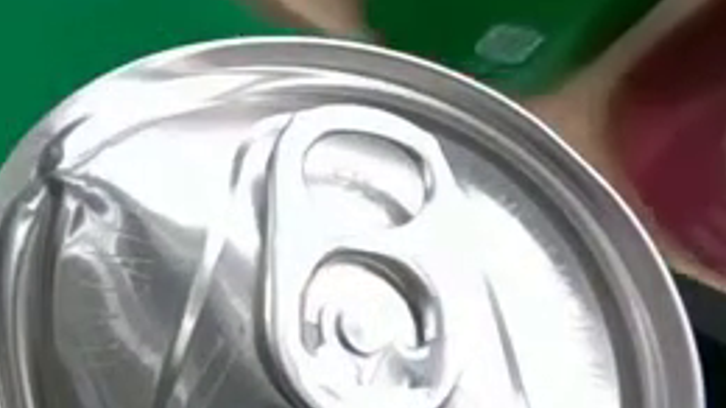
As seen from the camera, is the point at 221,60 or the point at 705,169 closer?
the point at 221,60

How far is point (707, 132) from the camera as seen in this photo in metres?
0.18

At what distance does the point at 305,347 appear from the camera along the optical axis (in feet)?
0.22

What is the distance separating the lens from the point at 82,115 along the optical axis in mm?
78

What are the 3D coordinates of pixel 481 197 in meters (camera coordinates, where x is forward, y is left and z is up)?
(0.083, -0.010, 0.001)

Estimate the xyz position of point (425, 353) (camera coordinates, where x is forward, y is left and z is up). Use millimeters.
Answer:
(70, -4, -11)

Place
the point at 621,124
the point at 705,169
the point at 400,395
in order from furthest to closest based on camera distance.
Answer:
the point at 621,124, the point at 705,169, the point at 400,395

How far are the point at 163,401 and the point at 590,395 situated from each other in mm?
33

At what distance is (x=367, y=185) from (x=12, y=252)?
0.100 feet

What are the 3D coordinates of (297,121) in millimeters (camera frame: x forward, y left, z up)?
(81, 6, 7)

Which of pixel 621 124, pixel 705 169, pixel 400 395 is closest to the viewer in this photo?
pixel 400 395

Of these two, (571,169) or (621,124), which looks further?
(621,124)

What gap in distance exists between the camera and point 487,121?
8.7cm

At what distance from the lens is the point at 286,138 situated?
3.11 inches

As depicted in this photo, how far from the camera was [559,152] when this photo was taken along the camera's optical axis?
0.284 feet

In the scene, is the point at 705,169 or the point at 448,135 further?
the point at 705,169

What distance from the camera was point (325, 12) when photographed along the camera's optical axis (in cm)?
21.6

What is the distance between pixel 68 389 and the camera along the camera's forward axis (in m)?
0.07

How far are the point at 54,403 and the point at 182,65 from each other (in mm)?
33

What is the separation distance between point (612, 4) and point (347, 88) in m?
0.10

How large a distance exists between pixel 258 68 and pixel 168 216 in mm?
21

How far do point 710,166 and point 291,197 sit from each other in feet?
0.45

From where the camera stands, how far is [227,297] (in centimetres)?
7.0
